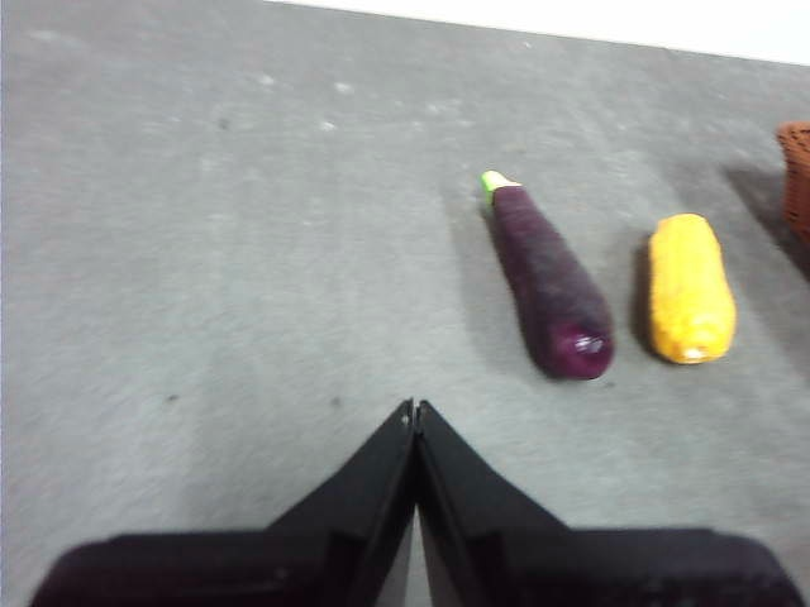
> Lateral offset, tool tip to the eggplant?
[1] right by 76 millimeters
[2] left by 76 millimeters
[1]
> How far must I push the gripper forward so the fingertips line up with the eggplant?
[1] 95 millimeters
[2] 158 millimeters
[2]
